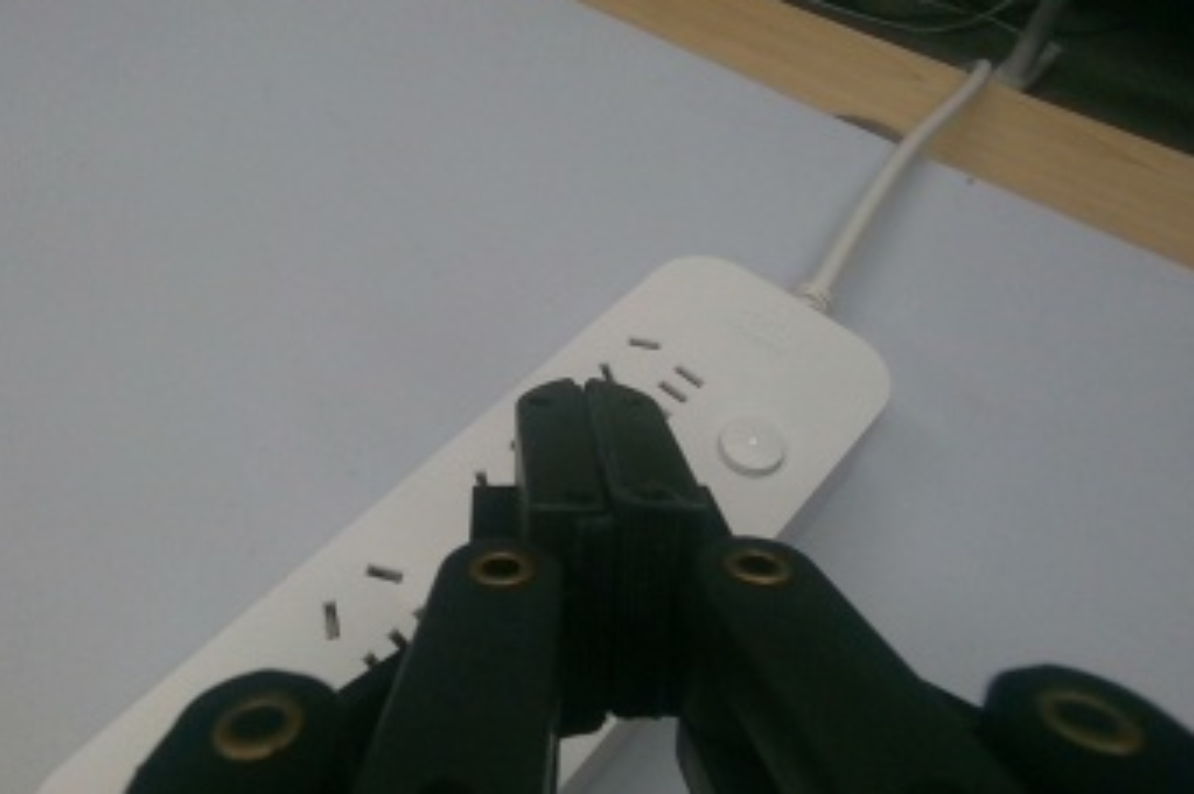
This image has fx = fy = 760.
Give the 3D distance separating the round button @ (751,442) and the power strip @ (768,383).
1.9cm
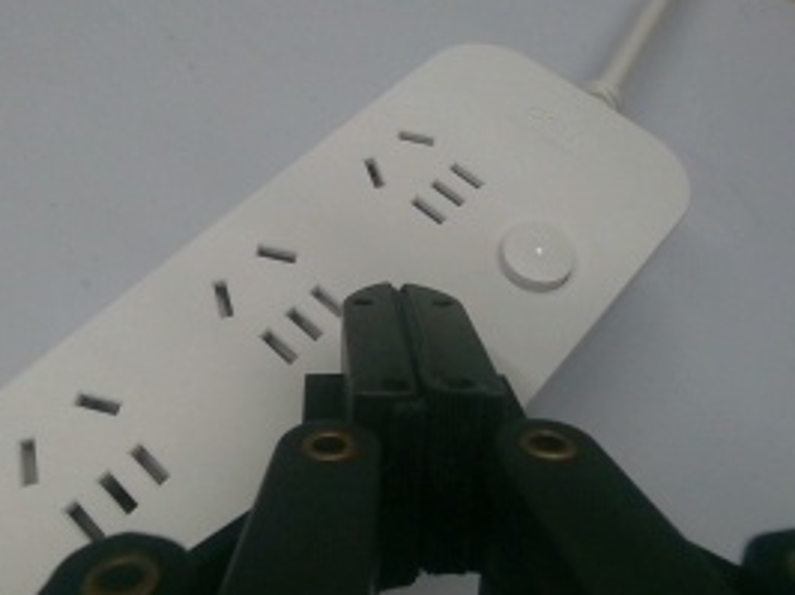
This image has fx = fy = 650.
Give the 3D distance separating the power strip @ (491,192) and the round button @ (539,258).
1.8cm
